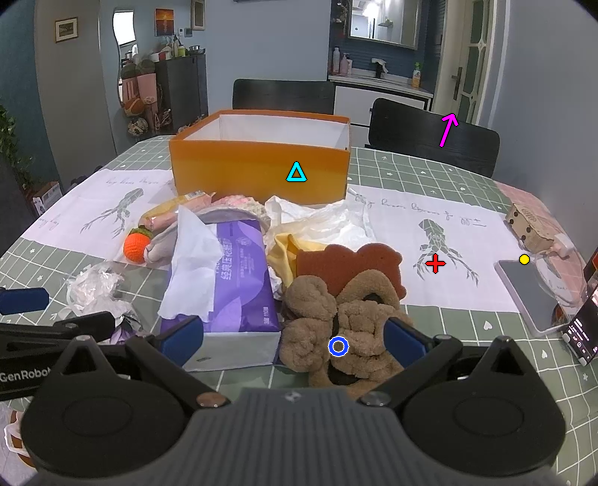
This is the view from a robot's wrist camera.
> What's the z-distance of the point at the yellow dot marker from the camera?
Roughly 40.0 centimeters from the viewpoint.
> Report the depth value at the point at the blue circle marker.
Depth: 20.4 centimeters.
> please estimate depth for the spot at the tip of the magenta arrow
160.5 centimeters.
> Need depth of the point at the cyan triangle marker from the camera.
About 41.6 centimeters from the camera.
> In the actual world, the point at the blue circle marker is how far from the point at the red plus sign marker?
approx 26.1 centimeters
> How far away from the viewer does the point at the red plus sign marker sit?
38.6 centimeters from the camera.
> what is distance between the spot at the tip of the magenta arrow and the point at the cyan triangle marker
My estimate is 184.7 centimeters.
